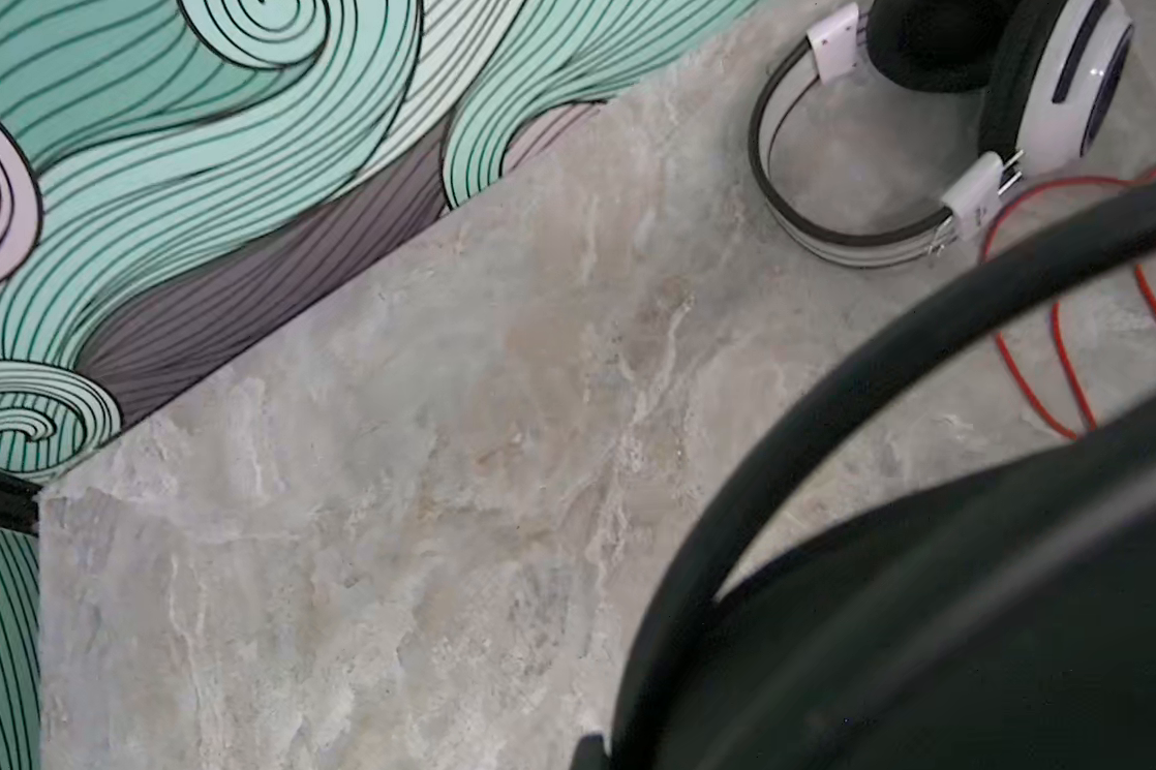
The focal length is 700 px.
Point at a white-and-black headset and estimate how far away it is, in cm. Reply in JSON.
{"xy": [972, 24], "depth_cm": 42.7}
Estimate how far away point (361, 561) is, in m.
0.470
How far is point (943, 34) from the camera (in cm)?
44.0
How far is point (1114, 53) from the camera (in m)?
0.363
